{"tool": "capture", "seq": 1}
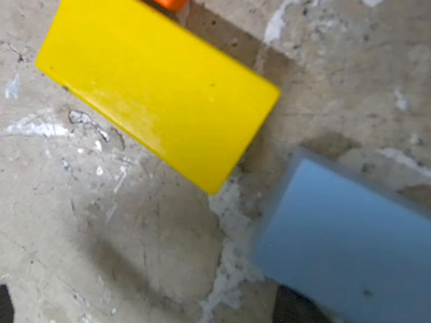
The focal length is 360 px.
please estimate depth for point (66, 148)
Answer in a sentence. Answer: Its depth is about 112 millimetres.
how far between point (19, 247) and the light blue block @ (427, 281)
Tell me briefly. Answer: Around 118 millimetres, point to point.
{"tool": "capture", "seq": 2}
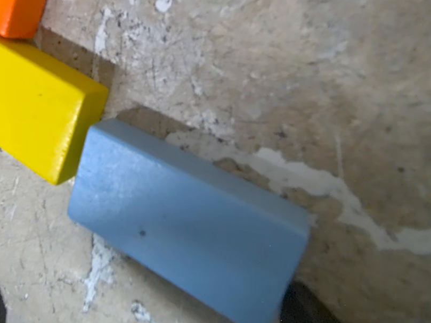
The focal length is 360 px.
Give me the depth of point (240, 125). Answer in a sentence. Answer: I'd say 102 millimetres.
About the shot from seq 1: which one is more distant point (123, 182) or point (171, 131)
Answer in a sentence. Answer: Point (123, 182) lies farther out.
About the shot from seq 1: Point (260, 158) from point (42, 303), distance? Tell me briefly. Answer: approx 91 millimetres
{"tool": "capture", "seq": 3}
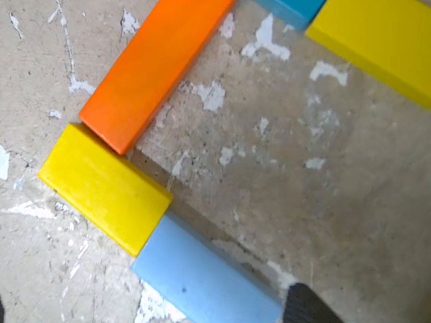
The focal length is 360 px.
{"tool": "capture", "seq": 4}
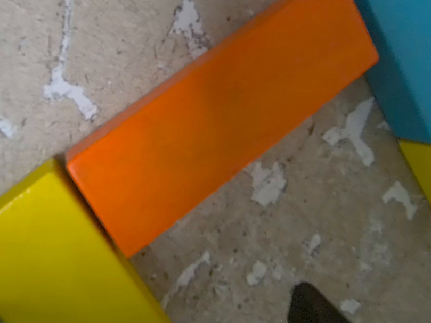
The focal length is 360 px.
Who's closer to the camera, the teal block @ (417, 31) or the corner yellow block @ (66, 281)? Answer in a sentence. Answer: The corner yellow block is nearer the lens.
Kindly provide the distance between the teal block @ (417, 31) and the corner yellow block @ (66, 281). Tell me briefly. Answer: 118 millimetres
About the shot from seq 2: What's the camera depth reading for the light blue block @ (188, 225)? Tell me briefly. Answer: Depth: 96 millimetres.
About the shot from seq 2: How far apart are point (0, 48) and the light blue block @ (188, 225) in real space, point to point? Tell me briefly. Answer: Straight line: 74 millimetres.
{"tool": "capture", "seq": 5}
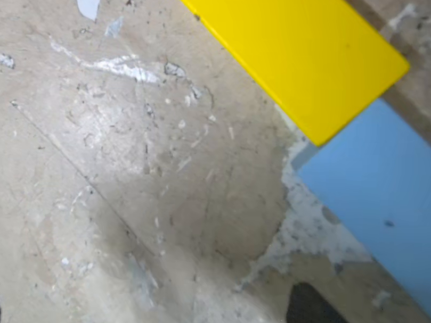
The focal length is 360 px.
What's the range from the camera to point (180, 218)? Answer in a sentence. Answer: It's roughly 131 millimetres from the lens.
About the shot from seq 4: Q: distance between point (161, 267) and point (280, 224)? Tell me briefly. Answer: 41 millimetres
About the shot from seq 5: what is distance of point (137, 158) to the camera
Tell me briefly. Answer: 128 millimetres.
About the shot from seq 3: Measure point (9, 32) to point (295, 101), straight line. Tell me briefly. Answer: Around 154 millimetres, point to point.
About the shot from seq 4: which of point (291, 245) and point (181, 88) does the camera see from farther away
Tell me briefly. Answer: Point (291, 245), I'd say.
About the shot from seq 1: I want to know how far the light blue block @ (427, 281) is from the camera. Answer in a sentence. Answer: It's about 93 millimetres away.
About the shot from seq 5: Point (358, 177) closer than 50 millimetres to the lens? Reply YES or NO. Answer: NO
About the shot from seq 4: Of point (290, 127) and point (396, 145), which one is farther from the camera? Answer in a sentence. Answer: I think point (396, 145).
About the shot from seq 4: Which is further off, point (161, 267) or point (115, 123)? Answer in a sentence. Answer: Point (161, 267) is further.
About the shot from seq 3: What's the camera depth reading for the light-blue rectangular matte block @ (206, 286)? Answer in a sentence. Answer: The depth is 168 millimetres.
